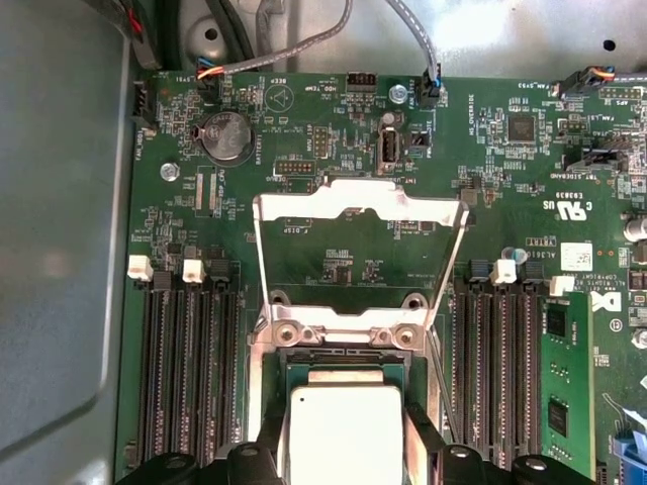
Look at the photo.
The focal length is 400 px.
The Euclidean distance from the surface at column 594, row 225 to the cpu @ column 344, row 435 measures 13 centimeters.
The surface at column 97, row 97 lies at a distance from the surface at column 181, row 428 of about 13 centimeters.
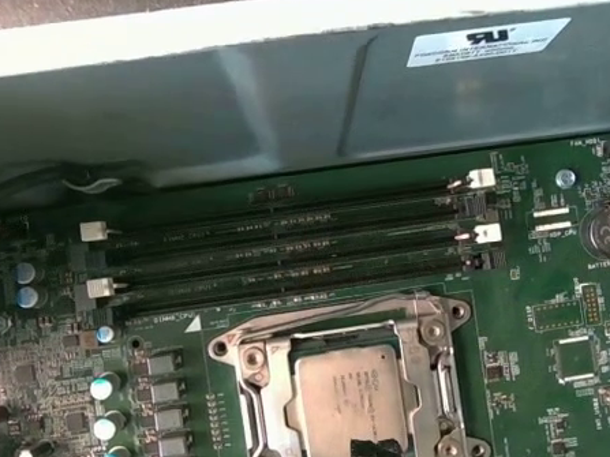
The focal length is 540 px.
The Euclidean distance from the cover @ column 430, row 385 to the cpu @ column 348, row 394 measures 3 centimeters.
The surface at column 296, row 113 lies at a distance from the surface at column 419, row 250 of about 9 centimeters.
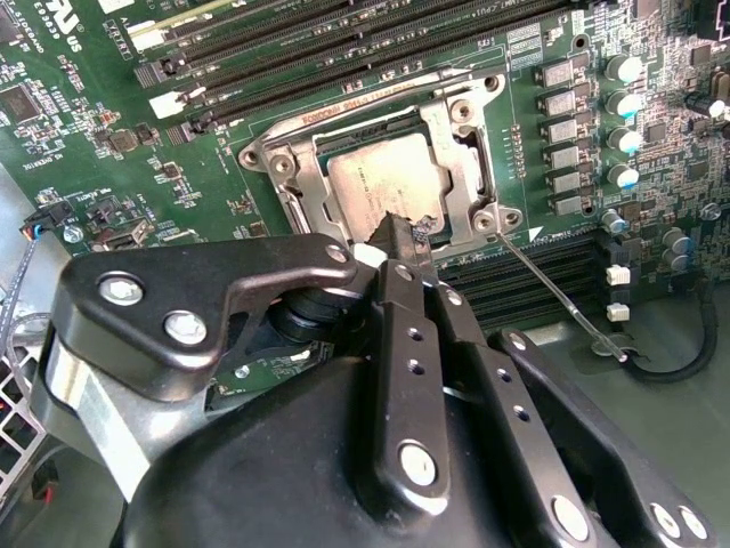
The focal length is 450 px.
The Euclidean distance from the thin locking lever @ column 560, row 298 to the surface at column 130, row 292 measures 18 centimeters.
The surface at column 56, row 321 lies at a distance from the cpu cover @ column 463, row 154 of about 14 centimeters.
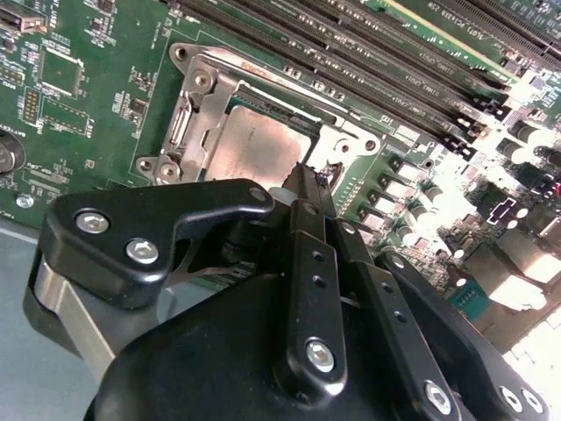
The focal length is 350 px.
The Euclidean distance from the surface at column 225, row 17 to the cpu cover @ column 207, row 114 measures 4 centimeters.
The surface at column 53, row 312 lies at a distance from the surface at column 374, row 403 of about 7 centimeters.
